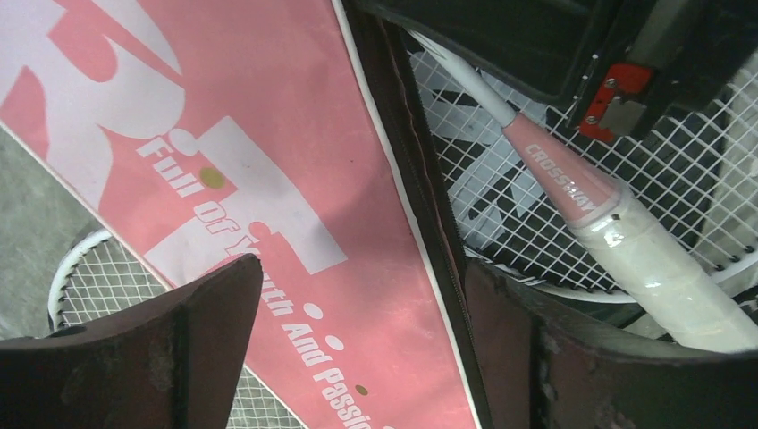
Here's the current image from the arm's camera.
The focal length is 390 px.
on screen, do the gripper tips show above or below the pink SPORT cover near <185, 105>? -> The gripper tips appear below the pink SPORT cover near <185, 105> in the image.
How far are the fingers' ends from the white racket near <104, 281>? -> The gap is 20.3 cm.
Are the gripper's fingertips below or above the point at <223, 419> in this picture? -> In the picture, the gripper's fingertips are above the point at <223, 419>.
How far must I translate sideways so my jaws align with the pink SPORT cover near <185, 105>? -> From here, 7.2 cm to the left.
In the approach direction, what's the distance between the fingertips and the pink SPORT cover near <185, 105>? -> That'd be 5.1 cm.
